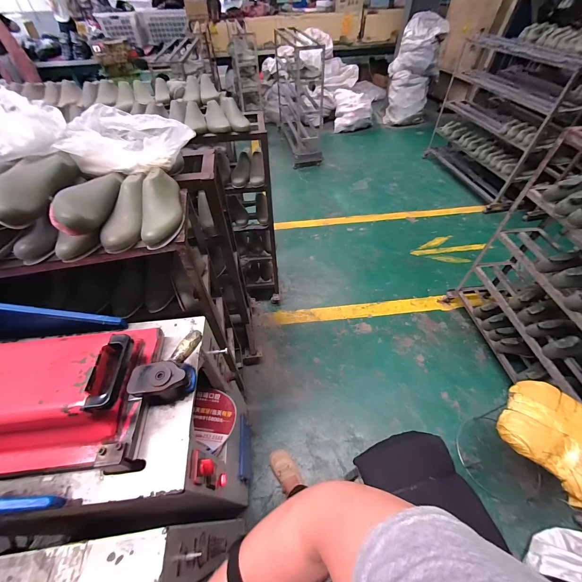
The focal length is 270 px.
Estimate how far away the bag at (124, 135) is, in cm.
73.6
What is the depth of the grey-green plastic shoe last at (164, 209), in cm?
67.3
